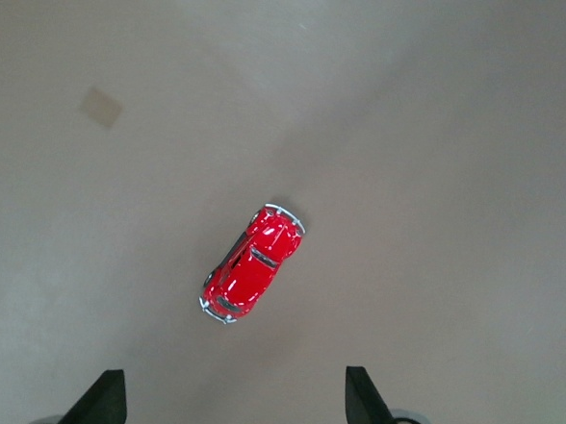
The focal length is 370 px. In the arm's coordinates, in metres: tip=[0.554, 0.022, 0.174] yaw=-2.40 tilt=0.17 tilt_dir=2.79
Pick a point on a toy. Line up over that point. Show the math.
Toy: pixel (235, 286)
Spot straight below the gripper: (234, 266)
Error right in the image ≈ 0.000 m
Error up in the image ≈ -0.018 m
Image right, in the arm's axes = (cos(yaw), sin(yaw)) = (cos(-2.40), sin(-2.40)) = (-0.737, -0.675)
Image up, in the arm's axes = (-sin(yaw), cos(yaw)) = (0.675, -0.737)
Move = error right × image right + error up × image up = 0.000 × (-0.737, -0.675) + (-0.018) × (0.675, -0.737) = (-0.012, 0.013) m
Target = tip + move = (0.554, 0.022) + (-0.012, 0.013) = (0.542, 0.035) m
Length of the move = √((-0.012)² + 0.013²) = 0.018 m
Lined up already (within 0.02 m)? 0.018 < 0.02, so yes
